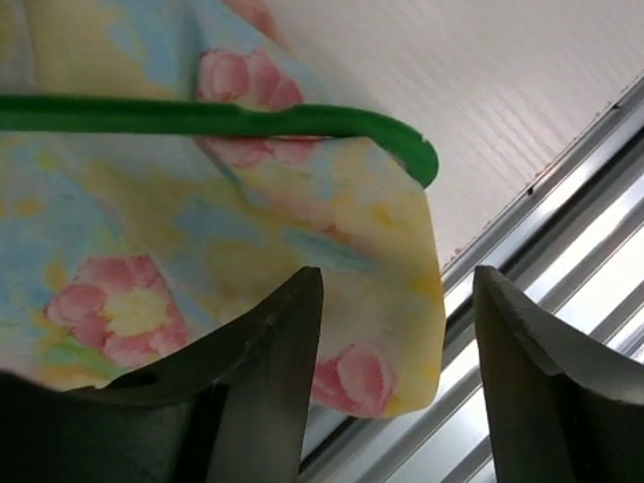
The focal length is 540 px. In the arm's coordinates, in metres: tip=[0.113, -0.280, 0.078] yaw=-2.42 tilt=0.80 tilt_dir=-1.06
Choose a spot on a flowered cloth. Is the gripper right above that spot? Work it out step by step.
Flowered cloth: at (109, 248)
Spot straight below the gripper: (375, 261)
Error right in the image ≈ -0.085 m
Error up in the image ≈ 0.004 m
Image right, in the arm's axes = (cos(yaw), sin(yaw)) = (cos(-2.42), sin(-2.42)) = (-0.751, -0.661)
Image up, in the arm's axes = (-sin(yaw), cos(yaw)) = (0.661, -0.751)
Move = error right × image right + error up × image up = -0.085 × (-0.751, -0.661) + 0.004 × (0.661, -0.751) = (0.066, 0.053) m
Goal = tip + move = (0.113, -0.280) + (0.066, 0.053) = (0.179, -0.227) m
Distance to move = √(0.066² + 0.053²) = 0.085 m
Lined up (within 0.02 m)? 0.085 ≥ 0.02, so no
